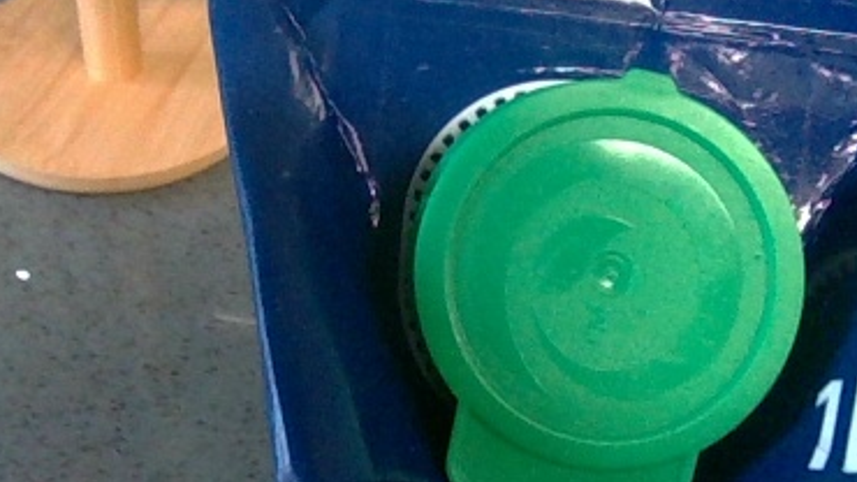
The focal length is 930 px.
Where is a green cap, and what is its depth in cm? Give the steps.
Pixel: (608, 244)
Opposite edges: (428, 344), (803, 271)
Size in pixels = √((803 - 428)² + (344 - 271)²) = 382 px
Actual size ≈ 3.0 cm
Distance from the camera = focal length · actual size / size in pixels = 930 · 3.0 / 382 = 7.3 cm
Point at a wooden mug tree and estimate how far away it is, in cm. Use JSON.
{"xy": [77, 86], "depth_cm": 35.9}
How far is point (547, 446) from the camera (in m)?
0.072
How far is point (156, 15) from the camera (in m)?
0.399
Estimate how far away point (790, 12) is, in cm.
8.4
